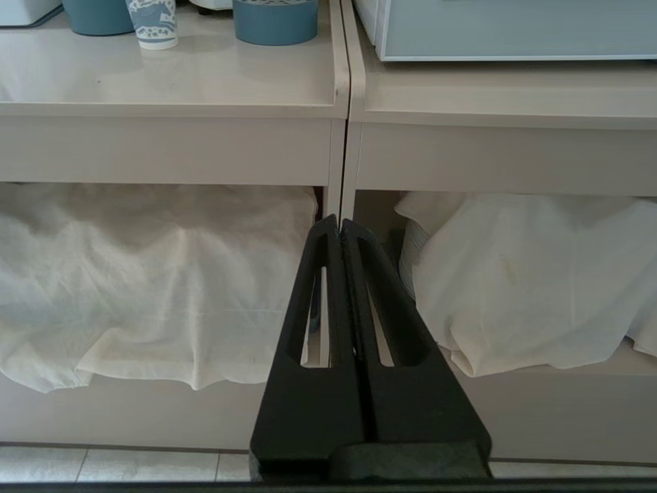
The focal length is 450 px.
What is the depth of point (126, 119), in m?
0.473
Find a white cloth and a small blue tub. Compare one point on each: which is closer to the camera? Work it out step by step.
White cloth: pixel (554, 274), depth ≈ 72.8 cm
Small blue tub: pixel (274, 22), depth ≈ 57.4 cm
Comparison: 57.4 < 72.8
Closer: small blue tub
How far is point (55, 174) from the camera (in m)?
0.528
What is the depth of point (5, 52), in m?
0.575
